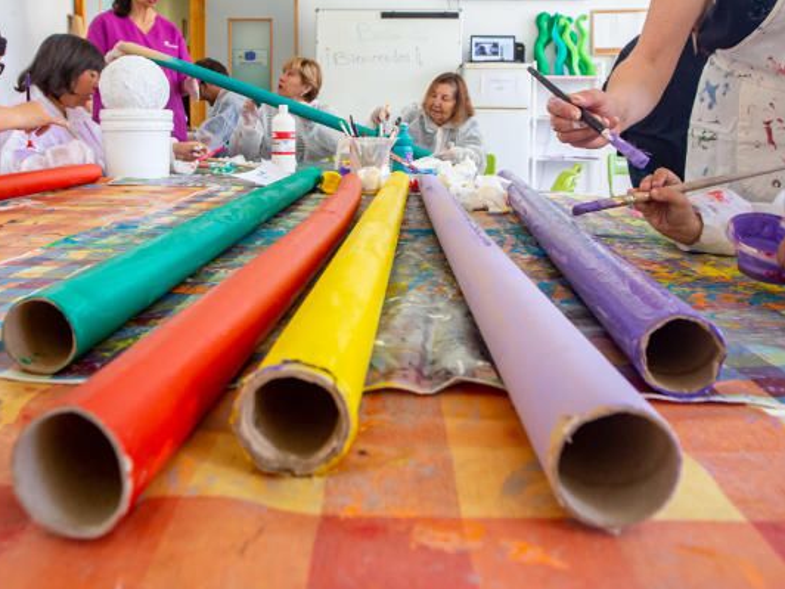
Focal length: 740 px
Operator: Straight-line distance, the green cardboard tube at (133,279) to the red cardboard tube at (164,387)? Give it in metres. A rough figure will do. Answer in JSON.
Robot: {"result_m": 0.35}
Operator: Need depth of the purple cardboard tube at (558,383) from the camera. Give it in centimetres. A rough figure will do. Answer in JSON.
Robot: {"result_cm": 65}
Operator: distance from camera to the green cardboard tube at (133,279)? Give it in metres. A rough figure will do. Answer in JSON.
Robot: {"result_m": 0.97}
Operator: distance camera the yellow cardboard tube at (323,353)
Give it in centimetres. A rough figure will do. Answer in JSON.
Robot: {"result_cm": 67}
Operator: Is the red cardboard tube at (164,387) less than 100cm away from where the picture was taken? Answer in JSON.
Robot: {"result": true}
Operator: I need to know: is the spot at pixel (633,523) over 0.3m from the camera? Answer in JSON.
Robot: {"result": true}
